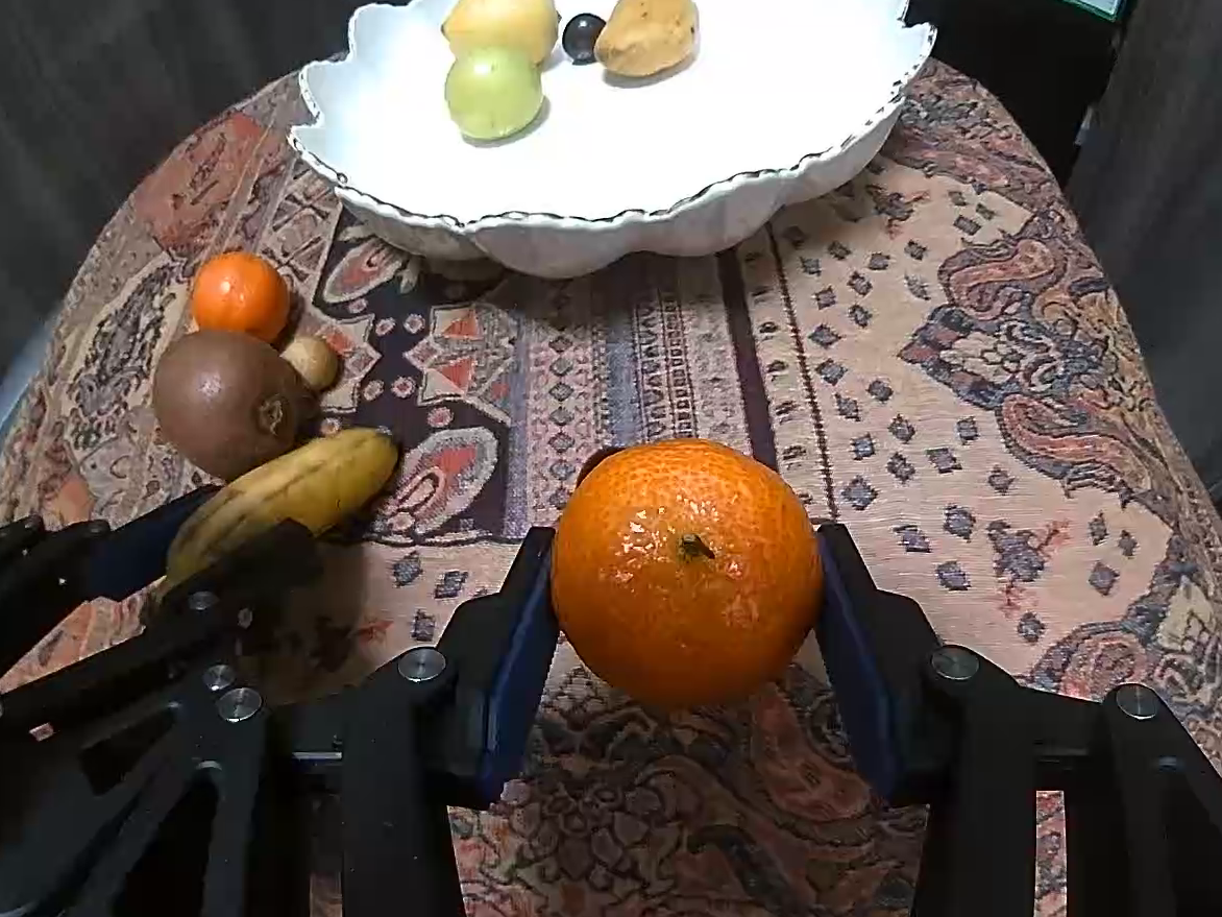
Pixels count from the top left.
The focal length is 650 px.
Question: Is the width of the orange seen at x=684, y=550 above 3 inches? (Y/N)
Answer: N

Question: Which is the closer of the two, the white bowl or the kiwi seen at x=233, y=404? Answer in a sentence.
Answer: The kiwi is nearer.

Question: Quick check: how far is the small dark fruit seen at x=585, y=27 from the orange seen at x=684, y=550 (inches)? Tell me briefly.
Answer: Best guess: 12.1 inches.

